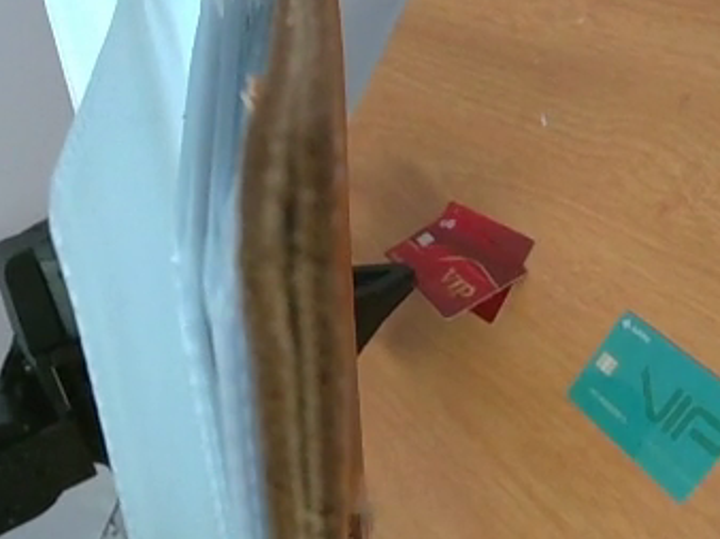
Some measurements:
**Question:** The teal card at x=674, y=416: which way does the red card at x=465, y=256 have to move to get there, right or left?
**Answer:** Right

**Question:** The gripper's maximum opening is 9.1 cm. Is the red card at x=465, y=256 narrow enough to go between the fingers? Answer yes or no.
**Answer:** Yes

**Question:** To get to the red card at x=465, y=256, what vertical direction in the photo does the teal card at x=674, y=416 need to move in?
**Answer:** Up

